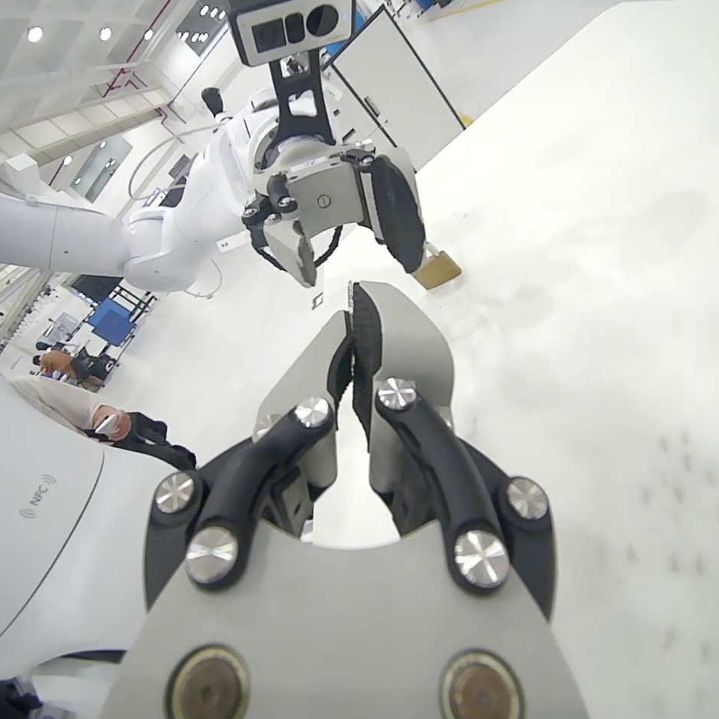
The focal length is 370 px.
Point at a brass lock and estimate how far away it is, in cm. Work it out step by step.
Position in the image: (439, 267)
Endpoints: (419, 282), (447, 254)
Apparent size = √((447 - 419)² + (282 - 254)²) = 40 px
Actual size ≈ 4.1 cm
Depth = focal length · actual size / apparent size = 370 · 4.1 / 40 = 37.9 cm
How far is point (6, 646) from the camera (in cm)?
25.4
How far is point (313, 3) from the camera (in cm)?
18.0
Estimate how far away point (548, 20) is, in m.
2.47
